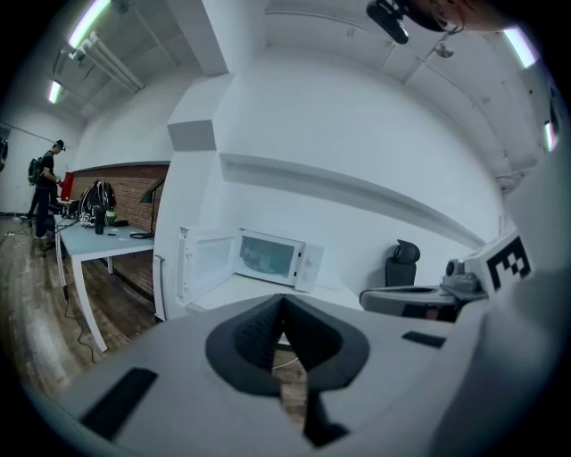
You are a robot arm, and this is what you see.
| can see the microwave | yep |
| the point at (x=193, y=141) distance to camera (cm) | 73.5 |
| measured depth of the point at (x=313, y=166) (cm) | 81.2 |
